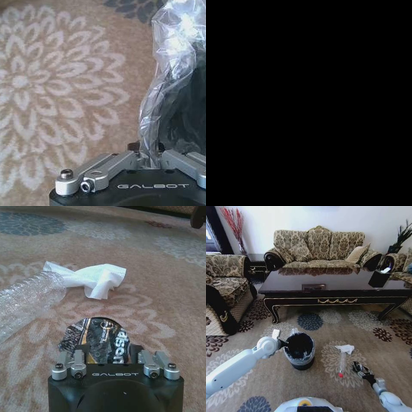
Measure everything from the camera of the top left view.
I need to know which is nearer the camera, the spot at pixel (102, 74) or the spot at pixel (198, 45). The spot at pixel (198, 45).
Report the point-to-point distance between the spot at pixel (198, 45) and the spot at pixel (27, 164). Around 15.6 inches.
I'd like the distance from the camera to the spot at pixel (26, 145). Around 19.6 inches.
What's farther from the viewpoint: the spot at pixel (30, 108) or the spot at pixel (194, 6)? The spot at pixel (30, 108).
